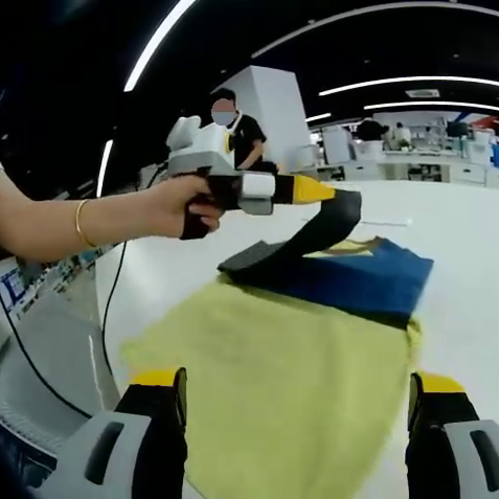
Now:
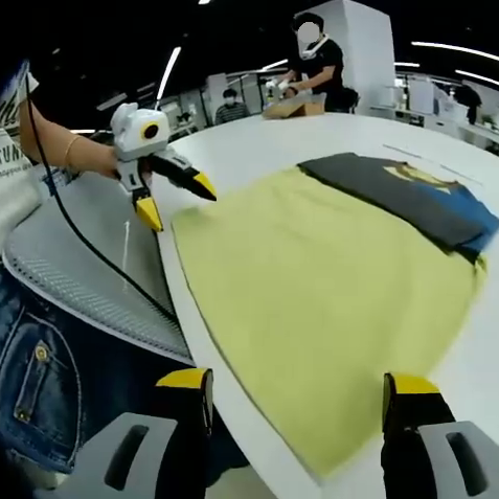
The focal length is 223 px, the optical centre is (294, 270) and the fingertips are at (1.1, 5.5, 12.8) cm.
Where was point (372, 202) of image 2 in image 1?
[294, 295]
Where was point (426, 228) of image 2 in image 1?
[351, 306]
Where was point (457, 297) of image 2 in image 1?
[392, 373]
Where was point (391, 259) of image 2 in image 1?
[317, 359]
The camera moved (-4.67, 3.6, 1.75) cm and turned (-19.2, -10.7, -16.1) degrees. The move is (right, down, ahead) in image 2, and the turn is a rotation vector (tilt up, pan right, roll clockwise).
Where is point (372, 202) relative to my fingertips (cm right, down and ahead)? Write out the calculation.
Match in image 1: (294, 295)
Lens distortion: too large to triangulate
Depth ≈ 27.2 cm
Right of the camera ≈ 10.4 cm
Down from the camera ≈ -9.0 cm
From the fingertips = (right, down, depth) − fingertips = (10.4, -9.0, 27.2) − (1.1, 5.5, 12.8) = (9.3, -14.5, 14.4) cm
If I closed now, would that point be between the fingertips? no
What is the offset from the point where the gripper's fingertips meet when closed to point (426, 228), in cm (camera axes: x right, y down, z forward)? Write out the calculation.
Match in image 1: (351, 306)
Lens distortion: too large to triangulate
Depth ≈ 22.1 cm
Right of the camera ≈ 15.2 cm
Down from the camera ≈ -4.8 cm
From the fingertips = (right, down, depth) − fingertips = (15.2, -4.8, 22.1) − (1.1, 5.5, 12.8) = (14.1, -10.3, 9.3) cm
If I closed now, would that point be between the fingertips? no
